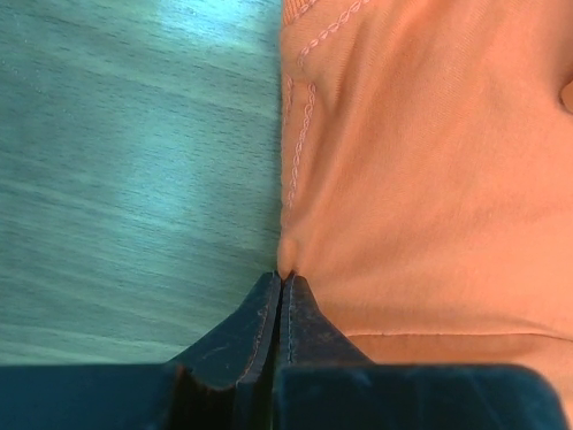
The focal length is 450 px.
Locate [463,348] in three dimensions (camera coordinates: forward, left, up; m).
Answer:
(0.161, -0.065, -0.049)

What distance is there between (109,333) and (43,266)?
0.103 feet

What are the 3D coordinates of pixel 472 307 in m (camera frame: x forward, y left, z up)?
(0.155, -0.066, -0.033)

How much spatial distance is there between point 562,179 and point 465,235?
3.6cm

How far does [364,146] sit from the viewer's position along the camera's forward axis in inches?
5.38

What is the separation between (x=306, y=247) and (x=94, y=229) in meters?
0.07

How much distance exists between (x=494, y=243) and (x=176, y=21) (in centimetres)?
12.0

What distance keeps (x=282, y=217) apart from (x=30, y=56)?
84 mm

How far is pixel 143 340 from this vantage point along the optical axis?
0.16 metres

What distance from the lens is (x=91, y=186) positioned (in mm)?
140

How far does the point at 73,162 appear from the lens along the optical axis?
5.40 inches

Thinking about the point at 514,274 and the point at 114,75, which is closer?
the point at 114,75

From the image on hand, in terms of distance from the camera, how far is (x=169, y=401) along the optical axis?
3.6 cm

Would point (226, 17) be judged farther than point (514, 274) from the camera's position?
No

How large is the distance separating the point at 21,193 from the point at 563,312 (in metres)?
0.19

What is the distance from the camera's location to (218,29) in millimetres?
128

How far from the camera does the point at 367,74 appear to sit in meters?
0.13

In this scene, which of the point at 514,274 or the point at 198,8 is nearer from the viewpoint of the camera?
the point at 198,8

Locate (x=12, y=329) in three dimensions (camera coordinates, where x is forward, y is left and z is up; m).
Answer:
(0.153, 0.093, -0.039)

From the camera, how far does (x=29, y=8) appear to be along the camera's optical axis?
0.12m

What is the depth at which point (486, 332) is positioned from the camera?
160mm
